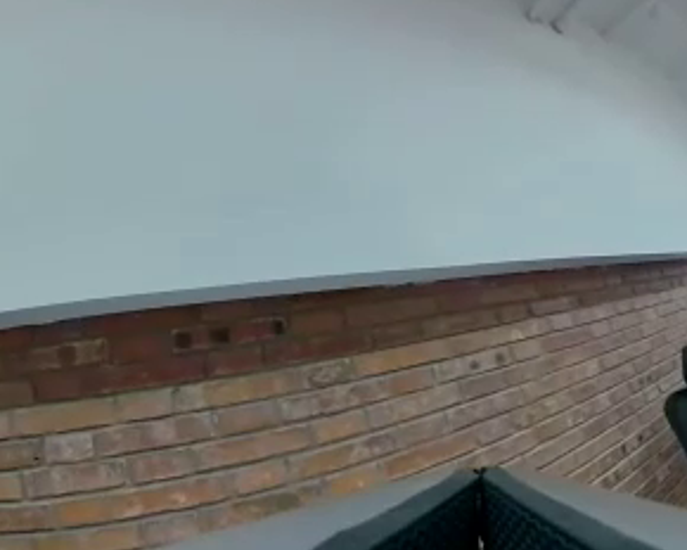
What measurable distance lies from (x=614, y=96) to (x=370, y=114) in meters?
1.565

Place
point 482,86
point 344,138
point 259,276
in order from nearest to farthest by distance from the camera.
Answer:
point 259,276 → point 344,138 → point 482,86

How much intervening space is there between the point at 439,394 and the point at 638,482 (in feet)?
2.605

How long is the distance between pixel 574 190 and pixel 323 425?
3.389 feet

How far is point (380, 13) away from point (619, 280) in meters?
1.308

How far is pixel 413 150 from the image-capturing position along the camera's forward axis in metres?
0.867

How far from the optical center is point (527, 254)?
0.829 m

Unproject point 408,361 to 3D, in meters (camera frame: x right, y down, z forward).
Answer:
(0.142, 0.198, 0.799)

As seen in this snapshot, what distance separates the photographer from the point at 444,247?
2.545ft

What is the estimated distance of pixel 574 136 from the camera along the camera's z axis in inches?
44.78

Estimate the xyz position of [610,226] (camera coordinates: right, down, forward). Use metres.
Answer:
(0.885, -0.190, 0.983)

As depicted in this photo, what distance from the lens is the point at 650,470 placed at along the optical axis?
2.574ft

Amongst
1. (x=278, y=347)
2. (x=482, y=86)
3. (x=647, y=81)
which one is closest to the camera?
(x=278, y=347)

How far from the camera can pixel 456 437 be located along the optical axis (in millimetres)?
744

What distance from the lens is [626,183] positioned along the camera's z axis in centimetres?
112.9

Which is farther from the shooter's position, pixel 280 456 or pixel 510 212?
pixel 510 212

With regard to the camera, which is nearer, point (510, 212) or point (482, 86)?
point (510, 212)

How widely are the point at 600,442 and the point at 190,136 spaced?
1310 millimetres

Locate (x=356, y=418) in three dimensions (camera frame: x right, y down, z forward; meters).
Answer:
(0.015, 0.297, 0.729)

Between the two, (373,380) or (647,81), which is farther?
(647,81)

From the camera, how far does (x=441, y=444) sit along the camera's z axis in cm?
73.3

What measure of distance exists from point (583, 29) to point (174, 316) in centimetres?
264.8

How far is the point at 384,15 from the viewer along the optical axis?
1.084m
